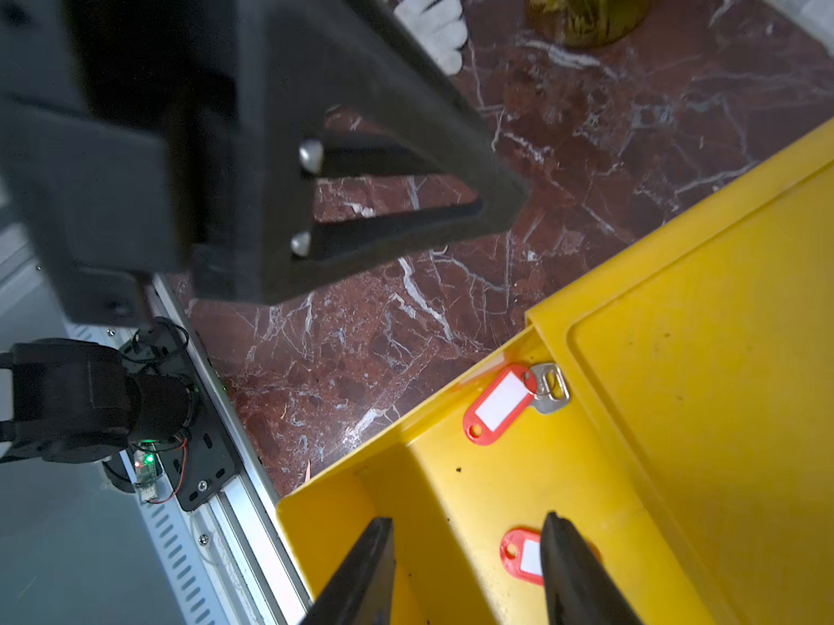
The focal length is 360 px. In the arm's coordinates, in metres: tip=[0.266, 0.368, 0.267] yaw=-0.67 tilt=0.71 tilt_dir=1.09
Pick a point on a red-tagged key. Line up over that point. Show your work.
Red-tagged key: at (502, 402)
Where the gripper would land: (499, 473)
Offset right in the picture ≈ 0.002 m
Offset up in the picture ≈ 0.035 m
Picture right, in the arm's axes = (cos(yaw), sin(yaw)) = (cos(-0.67), sin(-0.67)) = (0.784, -0.621)
Picture up, in the arm's axes = (-sin(yaw), cos(yaw)) = (0.621, 0.784)
Move = offset right × picture right + offset up × picture up = 0.002 × (0.784, -0.621) + 0.035 × (0.621, 0.784) = (0.023, 0.026) m
Goal = tip + move = (0.266, 0.368) + (0.023, 0.026) = (0.289, 0.394) m
Distance to move = √(0.023² + 0.026²) = 0.035 m
Lined up before moving (within 0.02 m)? 0.035 ≥ 0.02, so no
